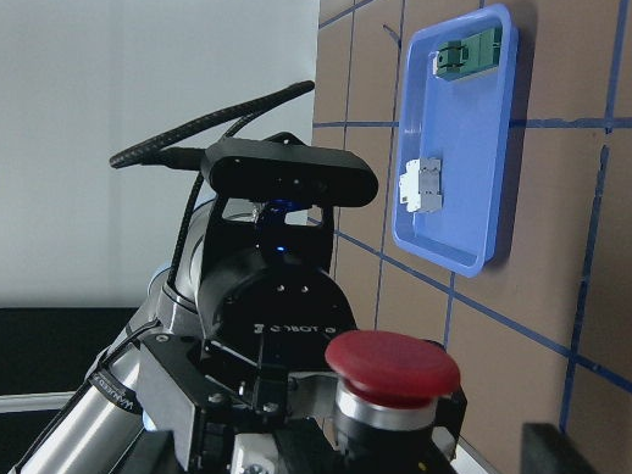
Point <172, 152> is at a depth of 10.4 inches.
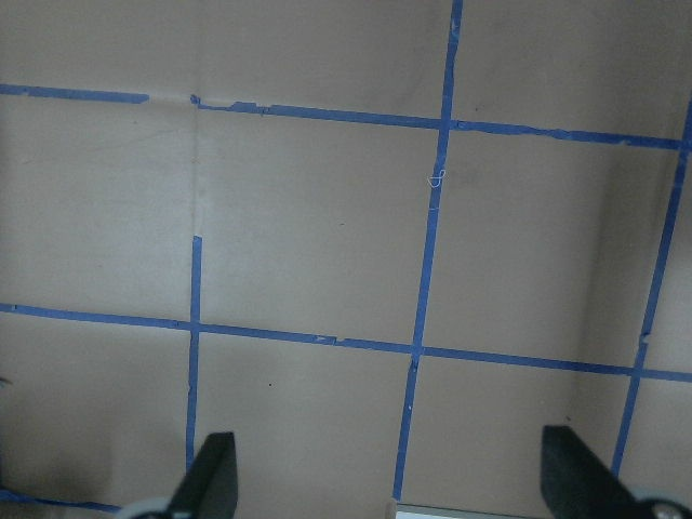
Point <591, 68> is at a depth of 19.0 inches.
